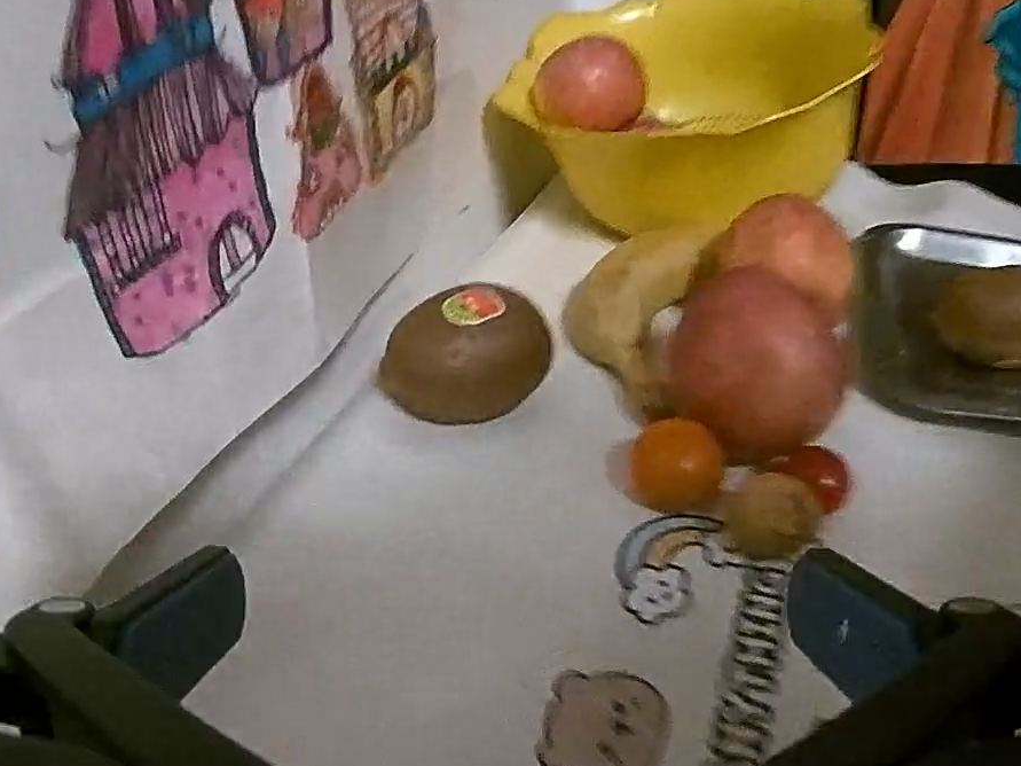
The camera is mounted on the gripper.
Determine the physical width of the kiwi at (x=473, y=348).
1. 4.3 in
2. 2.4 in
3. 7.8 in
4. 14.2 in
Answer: 2. 2.4 in
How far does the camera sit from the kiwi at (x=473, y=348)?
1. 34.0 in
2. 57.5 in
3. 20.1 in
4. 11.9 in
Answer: 4. 11.9 in
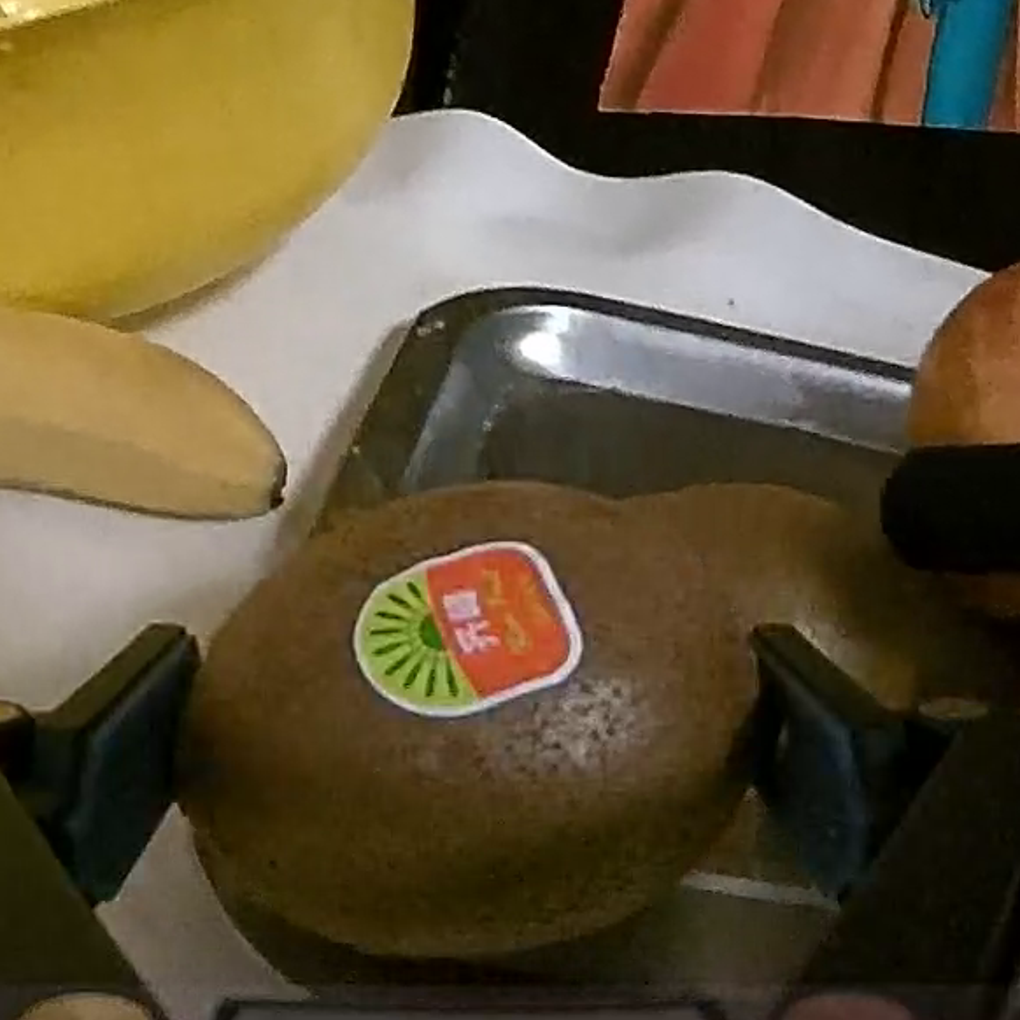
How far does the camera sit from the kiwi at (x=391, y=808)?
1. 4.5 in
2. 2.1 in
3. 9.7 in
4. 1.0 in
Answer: 1. 4.5 in
